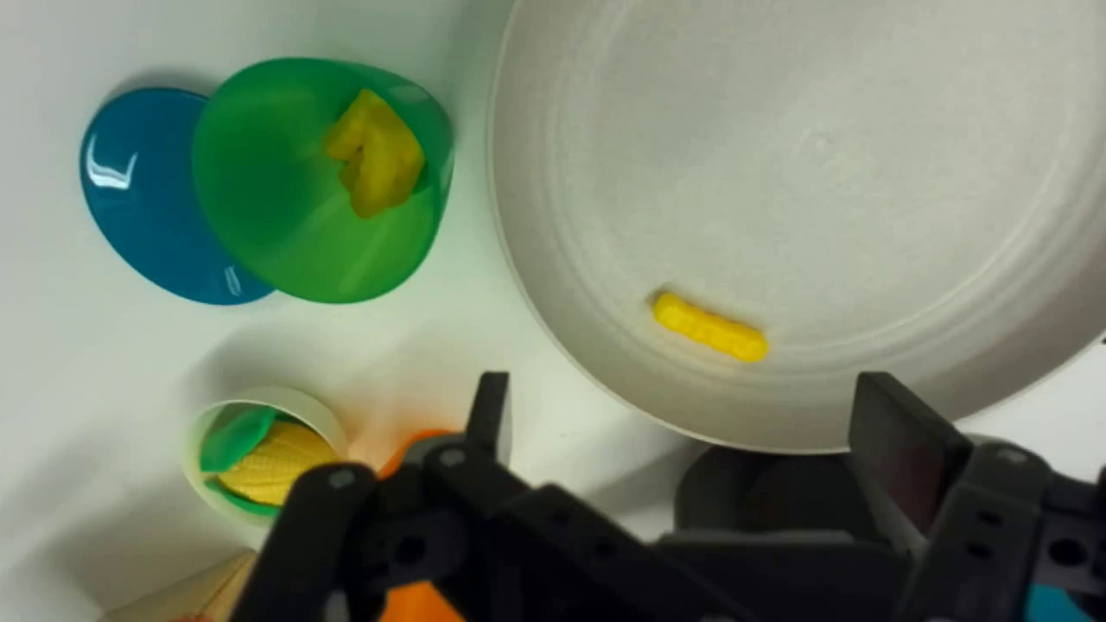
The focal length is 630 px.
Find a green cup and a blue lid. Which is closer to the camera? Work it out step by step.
Green cup: at (328, 256), depth ≈ 22.7 cm
Blue lid: at (136, 148), depth ≈ 26.6 cm
Depths: 22.7 < 26.6
Answer: green cup
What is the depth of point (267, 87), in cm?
20.0
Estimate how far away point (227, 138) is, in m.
0.202
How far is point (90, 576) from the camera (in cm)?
41.2
